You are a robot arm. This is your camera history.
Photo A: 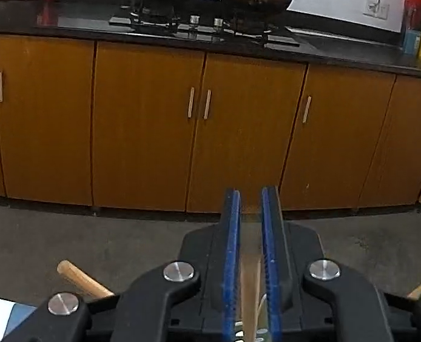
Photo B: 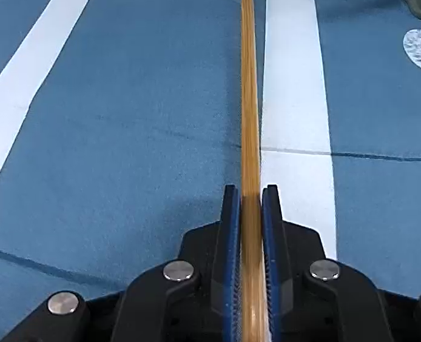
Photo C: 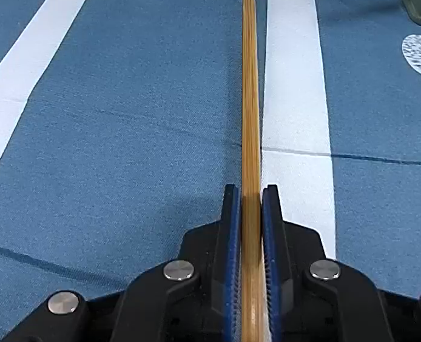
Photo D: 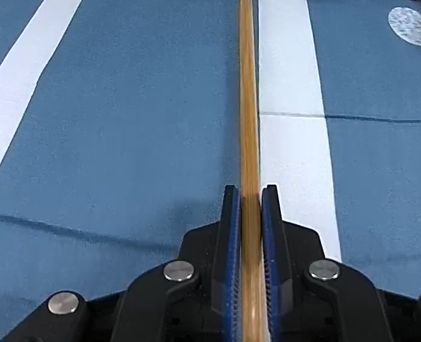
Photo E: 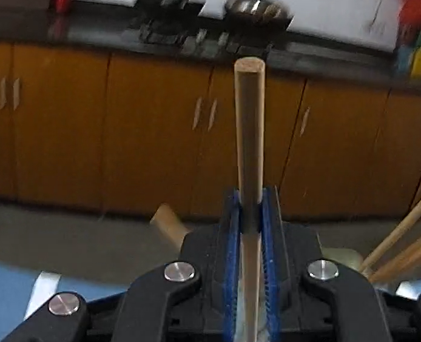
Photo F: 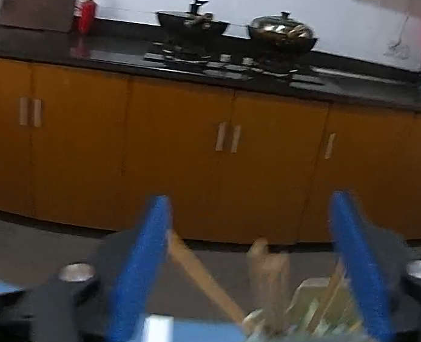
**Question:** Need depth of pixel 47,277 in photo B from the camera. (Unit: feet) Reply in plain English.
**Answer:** The camera is 0.4 ft from pixel 47,277 in photo B.

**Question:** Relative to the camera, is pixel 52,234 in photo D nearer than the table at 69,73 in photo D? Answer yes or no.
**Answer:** Yes

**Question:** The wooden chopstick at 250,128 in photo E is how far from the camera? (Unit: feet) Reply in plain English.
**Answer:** That's 0.3 ft.

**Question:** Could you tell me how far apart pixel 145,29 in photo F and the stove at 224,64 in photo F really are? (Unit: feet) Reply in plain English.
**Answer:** 1.8 ft

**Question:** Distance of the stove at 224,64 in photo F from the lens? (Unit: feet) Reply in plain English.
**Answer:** 4.7 ft from the camera.

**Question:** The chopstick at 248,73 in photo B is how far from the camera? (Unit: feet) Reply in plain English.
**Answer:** 0.5 ft, roughly.

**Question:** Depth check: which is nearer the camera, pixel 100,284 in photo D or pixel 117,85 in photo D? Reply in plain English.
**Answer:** Should be pixel 100,284 in photo D.

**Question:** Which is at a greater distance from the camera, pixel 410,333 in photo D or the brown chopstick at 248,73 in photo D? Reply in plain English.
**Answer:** My answer is the brown chopstick at 248,73 in photo D.

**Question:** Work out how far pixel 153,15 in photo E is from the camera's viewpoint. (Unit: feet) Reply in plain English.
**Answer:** About 4.7 ft.

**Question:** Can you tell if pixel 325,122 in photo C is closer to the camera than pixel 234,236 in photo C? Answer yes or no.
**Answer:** No

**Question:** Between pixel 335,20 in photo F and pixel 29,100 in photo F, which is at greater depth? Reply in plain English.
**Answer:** Pixel 335,20 in photo F, it's more distant.

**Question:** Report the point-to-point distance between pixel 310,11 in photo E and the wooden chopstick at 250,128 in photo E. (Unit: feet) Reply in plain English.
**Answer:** Best guess: 6.5 ft.

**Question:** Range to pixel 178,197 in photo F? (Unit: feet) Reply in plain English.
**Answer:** Pixel 178,197 in photo F sits about 4.9 ft away.

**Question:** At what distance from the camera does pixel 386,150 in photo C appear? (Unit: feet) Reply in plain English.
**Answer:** Maybe 0.5 ft.

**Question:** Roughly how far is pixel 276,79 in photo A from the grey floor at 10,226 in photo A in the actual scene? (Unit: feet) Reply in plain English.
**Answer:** Roughly 3.9 ft in a straight line.

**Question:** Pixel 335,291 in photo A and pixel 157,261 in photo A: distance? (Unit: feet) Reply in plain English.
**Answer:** Just about 4.4 ft.

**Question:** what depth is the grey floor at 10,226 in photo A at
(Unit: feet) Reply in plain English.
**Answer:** It's about 4.4 ft away.

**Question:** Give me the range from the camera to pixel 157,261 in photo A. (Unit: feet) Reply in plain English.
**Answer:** 4.5 ft from the camera.

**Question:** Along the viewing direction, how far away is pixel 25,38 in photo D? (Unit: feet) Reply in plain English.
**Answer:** Looks like 0.6 ft.

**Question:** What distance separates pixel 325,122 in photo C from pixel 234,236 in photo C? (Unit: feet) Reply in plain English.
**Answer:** I get 0.3 ft.

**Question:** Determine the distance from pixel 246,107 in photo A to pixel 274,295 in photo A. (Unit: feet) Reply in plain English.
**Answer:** Best guess: 4.2 ft.

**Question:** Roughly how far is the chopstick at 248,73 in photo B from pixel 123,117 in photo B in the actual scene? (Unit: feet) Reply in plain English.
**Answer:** It comes to 0.2 ft.

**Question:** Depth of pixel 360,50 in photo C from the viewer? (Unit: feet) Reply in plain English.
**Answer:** Maybe 0.6 ft.

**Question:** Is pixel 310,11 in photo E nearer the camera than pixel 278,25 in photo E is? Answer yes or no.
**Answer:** No

